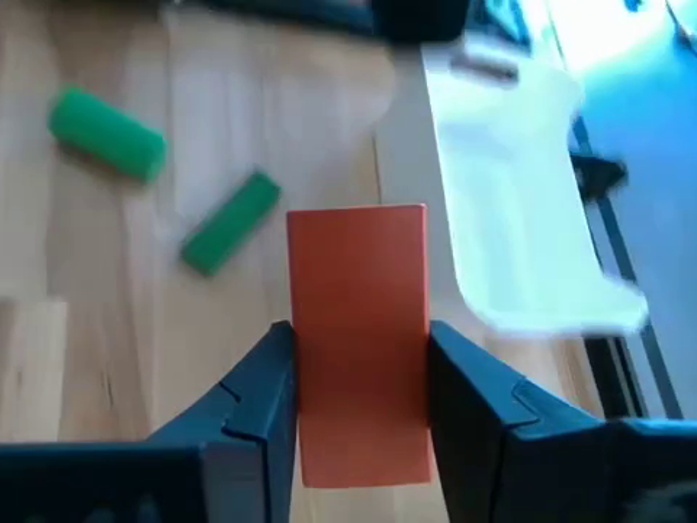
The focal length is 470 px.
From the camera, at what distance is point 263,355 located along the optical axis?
8.7 cm

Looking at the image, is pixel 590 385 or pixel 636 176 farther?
pixel 636 176

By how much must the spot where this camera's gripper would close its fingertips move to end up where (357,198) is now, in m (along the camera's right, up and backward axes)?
(0.004, 0.064, -0.234)

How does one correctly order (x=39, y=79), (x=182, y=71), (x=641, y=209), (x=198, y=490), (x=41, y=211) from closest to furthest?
(x=198, y=490) → (x=41, y=211) → (x=39, y=79) → (x=182, y=71) → (x=641, y=209)

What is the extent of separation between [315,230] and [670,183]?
2571mm

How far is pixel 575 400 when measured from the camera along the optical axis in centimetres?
36.5

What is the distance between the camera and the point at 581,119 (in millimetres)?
2115

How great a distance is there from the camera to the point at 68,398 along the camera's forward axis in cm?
22.7

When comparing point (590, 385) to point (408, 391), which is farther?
point (590, 385)

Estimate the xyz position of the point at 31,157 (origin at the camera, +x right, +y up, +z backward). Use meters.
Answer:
(-0.184, 0.060, -0.257)

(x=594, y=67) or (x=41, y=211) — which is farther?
(x=594, y=67)

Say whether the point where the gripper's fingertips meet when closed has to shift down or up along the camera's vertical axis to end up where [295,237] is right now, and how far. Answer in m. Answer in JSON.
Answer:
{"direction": "up", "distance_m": 0.023}

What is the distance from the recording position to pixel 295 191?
32.4cm

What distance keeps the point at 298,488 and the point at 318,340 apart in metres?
0.193

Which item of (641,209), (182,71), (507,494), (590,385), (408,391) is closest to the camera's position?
(507,494)

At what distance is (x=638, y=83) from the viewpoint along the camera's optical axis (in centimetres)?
240.1

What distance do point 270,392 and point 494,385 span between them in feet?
0.115

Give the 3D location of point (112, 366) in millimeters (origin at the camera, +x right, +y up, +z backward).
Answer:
(-125, -56, -240)

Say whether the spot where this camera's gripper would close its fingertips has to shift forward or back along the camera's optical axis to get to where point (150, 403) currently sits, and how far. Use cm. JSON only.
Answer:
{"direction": "forward", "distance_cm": 13.3}

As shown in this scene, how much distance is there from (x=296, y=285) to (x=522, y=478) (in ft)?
0.182

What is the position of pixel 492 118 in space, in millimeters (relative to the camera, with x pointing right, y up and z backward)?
(121, 121, -407)

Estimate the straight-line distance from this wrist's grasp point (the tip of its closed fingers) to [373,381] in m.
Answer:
0.010

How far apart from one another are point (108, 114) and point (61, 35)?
3.35 inches

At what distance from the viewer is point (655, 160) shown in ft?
7.288

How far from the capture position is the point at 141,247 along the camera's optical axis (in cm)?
26.7

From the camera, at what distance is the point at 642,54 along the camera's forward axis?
251.1 cm

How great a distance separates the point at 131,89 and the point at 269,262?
14.6 centimetres
